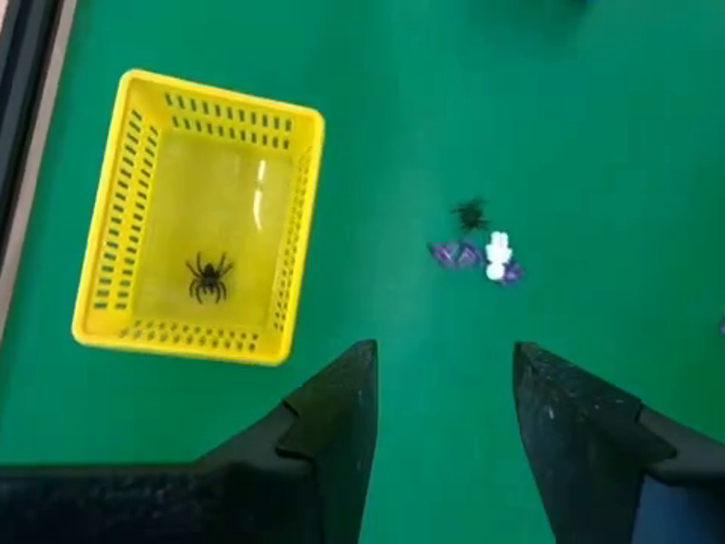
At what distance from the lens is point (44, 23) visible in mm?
320

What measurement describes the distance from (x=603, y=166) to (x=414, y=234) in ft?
0.573

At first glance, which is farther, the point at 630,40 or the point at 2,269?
the point at 630,40

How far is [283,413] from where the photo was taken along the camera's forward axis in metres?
0.072

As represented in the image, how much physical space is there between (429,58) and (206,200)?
197mm

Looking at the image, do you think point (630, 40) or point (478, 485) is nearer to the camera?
point (478, 485)

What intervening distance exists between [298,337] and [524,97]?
10.14 inches

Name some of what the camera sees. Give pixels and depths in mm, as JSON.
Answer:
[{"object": "yellow basket", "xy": [142, 166], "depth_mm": 312}]

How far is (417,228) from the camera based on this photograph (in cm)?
36.2

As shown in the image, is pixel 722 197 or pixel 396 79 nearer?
pixel 396 79

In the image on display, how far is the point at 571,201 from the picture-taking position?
0.385m

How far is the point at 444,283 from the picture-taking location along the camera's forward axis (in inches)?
14.29

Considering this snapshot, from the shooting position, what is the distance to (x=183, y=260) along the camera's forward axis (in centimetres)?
33.1

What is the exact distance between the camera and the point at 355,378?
0.084 m

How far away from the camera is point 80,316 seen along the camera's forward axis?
0.268 meters

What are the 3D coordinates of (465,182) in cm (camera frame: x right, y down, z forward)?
(8.0, -6.9, 37.1)

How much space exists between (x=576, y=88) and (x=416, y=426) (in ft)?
0.988

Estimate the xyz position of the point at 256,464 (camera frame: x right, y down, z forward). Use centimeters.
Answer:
(-1.2, 2.2, 5.6)
